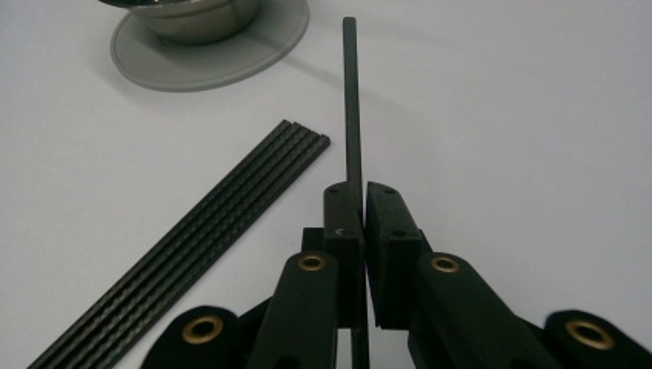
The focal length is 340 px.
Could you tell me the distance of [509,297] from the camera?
0.467 ft

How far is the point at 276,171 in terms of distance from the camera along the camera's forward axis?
0.183 metres

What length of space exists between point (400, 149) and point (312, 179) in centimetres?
5.3

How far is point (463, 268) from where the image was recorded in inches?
2.66

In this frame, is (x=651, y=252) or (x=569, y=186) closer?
(x=651, y=252)

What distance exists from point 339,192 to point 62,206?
0.583 feet

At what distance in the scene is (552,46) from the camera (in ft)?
0.747

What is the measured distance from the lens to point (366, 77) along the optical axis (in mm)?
225

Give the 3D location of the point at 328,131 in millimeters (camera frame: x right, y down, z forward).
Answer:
(2, -32, 202)

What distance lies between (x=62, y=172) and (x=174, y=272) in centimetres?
11.0

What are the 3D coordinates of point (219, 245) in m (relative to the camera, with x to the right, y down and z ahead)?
(-0.052, 0.030, 0.163)

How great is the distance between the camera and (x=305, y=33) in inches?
10.19

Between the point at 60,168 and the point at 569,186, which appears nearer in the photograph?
the point at 569,186

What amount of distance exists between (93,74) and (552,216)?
1.038 feet

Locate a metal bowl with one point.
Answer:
(191, 13)

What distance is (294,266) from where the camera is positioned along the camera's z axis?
6.9cm

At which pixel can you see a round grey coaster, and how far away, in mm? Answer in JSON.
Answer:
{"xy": [254, 46], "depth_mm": 246}

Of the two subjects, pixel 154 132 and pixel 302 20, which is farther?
pixel 302 20

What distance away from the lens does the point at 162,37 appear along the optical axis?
25.2 cm

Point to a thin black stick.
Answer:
(351, 93)
